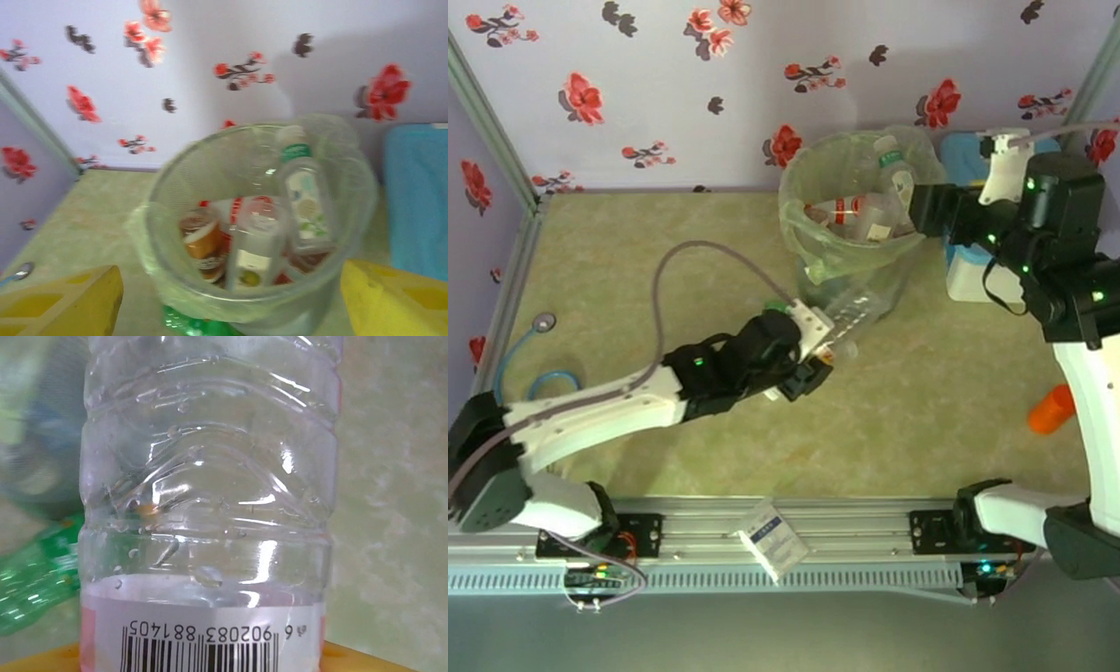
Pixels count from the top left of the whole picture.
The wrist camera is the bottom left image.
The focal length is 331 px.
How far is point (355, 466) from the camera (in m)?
0.338
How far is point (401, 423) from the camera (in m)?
0.359
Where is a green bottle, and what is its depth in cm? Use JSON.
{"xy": [23, 581], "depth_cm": 26.1}
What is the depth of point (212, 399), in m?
0.080
